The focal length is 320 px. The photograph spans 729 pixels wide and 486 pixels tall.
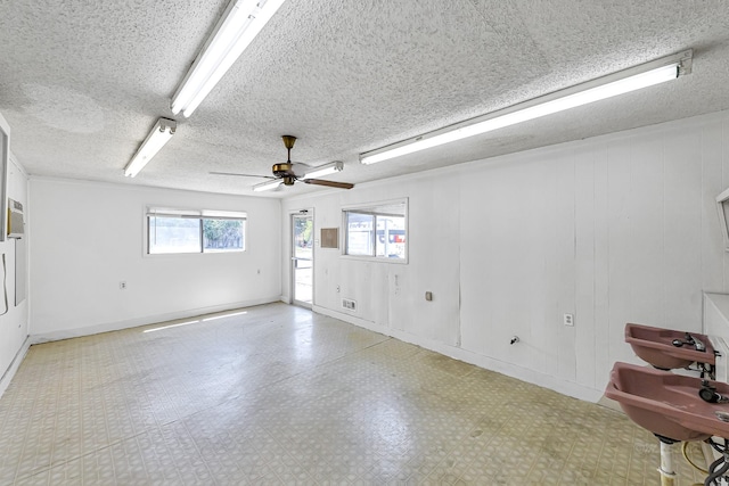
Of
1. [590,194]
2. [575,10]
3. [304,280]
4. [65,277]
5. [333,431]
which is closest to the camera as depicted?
[575,10]

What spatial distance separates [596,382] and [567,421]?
1.81 feet

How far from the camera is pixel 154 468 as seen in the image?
6.57ft

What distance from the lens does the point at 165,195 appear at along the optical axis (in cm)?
548

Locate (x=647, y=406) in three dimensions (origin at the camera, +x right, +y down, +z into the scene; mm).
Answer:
(1168, 677, 1304)

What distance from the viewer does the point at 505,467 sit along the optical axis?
2029mm

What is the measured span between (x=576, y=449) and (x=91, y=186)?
6598mm

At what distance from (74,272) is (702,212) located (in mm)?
7196

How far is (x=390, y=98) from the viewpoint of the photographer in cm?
200

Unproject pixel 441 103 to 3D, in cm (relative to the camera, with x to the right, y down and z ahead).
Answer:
(50, -92, 207)

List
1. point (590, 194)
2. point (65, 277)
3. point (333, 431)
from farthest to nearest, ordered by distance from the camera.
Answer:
point (65, 277), point (590, 194), point (333, 431)

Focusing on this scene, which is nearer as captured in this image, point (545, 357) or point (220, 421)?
point (220, 421)

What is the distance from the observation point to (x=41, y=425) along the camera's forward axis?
245 cm

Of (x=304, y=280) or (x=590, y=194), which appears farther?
(x=304, y=280)

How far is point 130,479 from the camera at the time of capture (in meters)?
1.91

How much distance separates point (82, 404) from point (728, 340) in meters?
4.64

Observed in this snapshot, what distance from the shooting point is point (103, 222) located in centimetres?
490

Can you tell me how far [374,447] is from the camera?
221cm

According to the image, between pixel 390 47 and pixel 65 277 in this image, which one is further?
pixel 65 277

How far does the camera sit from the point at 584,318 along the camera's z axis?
288 centimetres

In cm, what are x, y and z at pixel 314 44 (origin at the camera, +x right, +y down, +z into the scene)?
(-23, -91, 144)

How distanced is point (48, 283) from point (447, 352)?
559 cm

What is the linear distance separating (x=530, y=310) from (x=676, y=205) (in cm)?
144
